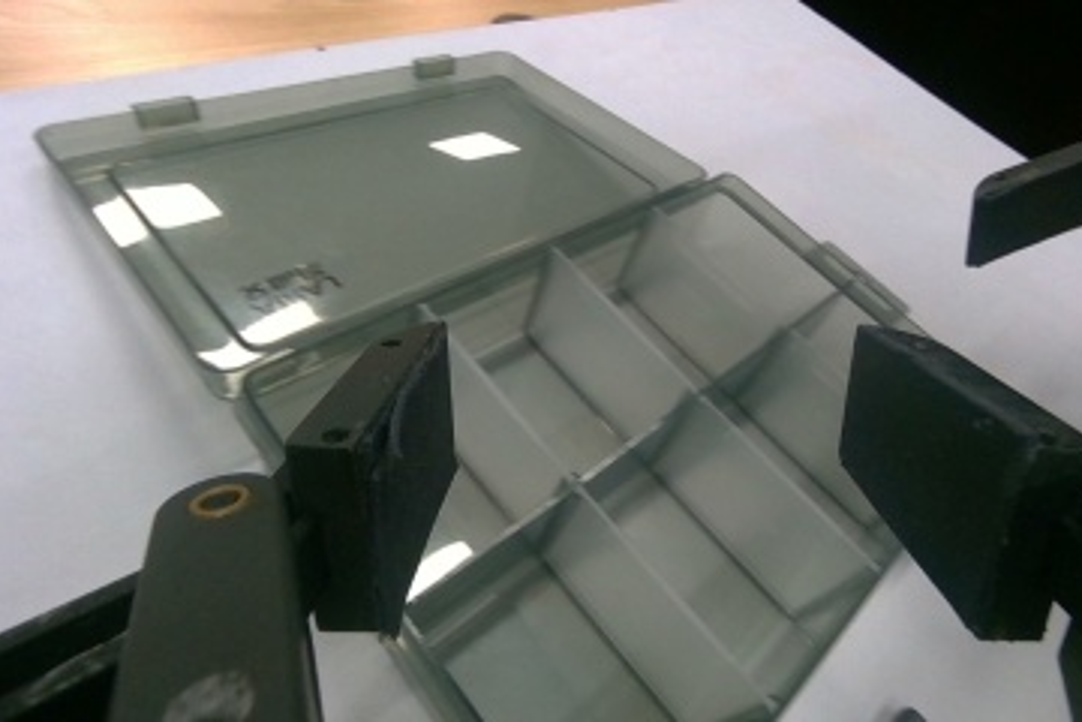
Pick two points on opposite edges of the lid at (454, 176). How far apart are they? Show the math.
Real size ≈ 20.2 cm
Opposite edges: (125, 254), (640, 133)
Size in pixels = √((640 − 125)² + (254 − 133)²) = 529 px
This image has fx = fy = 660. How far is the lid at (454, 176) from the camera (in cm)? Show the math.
Depth = focal length × real size / size in pixels = 660 × 20.2 / 529 = 25.2 cm
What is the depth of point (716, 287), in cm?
22.4
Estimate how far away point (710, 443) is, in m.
0.186
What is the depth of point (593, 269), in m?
0.235
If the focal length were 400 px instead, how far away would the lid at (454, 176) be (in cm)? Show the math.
Depth = focal length × real size / size in pixels = 400 × 20.2 / 529 = 15.3 cm
